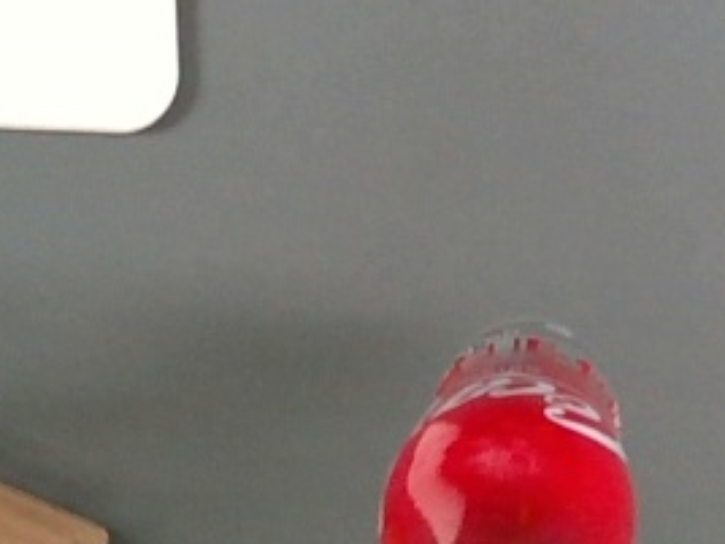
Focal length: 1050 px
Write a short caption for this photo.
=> A shiny red object with white script on a grey surface, with a white rounded corner and a bit of wood at the edges.
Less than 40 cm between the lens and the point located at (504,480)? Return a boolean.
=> True
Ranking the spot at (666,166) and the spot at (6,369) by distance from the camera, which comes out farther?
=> The spot at (6,369)
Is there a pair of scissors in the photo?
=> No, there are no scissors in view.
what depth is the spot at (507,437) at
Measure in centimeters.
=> Approximately 19.6 cm
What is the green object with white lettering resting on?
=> It's red, on a grey surface.
